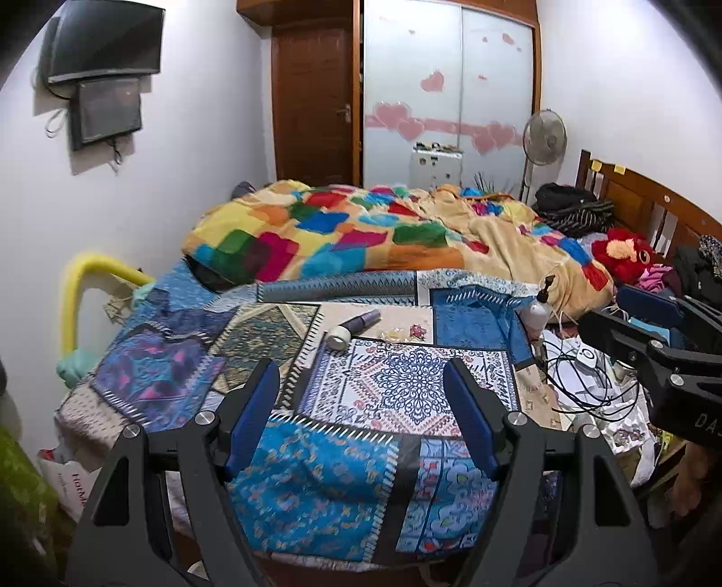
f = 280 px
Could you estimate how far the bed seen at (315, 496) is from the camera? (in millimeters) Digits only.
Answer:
283
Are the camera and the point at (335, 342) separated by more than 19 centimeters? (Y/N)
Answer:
Y.
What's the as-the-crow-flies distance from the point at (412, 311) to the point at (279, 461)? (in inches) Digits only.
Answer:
14.0
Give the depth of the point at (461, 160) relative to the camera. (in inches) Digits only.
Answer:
64.9
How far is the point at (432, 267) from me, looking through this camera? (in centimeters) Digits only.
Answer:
61.9
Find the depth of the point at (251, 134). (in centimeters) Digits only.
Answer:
214.6
